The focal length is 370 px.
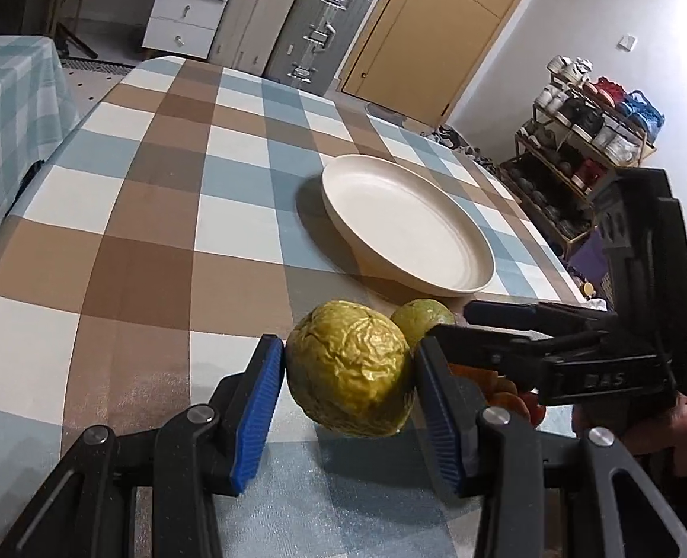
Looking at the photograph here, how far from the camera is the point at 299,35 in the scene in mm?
1585

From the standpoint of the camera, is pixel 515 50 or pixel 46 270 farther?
pixel 515 50

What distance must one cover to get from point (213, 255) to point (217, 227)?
3.1 centimetres

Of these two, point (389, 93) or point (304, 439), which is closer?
point (304, 439)

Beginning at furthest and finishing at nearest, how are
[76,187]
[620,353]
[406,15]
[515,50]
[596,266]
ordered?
[515,50] > [406,15] > [596,266] > [76,187] > [620,353]

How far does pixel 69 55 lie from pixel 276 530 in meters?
2.25

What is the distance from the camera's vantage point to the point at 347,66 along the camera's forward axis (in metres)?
2.43

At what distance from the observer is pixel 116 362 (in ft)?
0.57

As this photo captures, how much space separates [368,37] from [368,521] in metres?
2.86

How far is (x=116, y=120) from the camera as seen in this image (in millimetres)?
313

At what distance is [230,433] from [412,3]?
2961 mm

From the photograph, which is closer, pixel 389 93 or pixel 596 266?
pixel 596 266

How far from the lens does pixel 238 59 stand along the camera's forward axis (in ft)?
5.29

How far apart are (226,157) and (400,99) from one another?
9.332 ft

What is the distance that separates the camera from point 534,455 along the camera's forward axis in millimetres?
61

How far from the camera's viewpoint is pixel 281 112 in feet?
1.63

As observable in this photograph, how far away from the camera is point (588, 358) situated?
0.14 meters

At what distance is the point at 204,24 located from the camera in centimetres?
141.5

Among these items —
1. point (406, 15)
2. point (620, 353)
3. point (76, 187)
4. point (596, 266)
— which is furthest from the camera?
point (406, 15)

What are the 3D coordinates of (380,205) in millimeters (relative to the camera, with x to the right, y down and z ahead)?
(42, -84, 414)

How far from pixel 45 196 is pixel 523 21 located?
3.52 m

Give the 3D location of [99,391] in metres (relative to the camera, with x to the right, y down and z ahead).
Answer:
(-0.131, 0.063, 0.158)

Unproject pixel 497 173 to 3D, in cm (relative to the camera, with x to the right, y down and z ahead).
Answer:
(98.5, -66.3, 211.4)
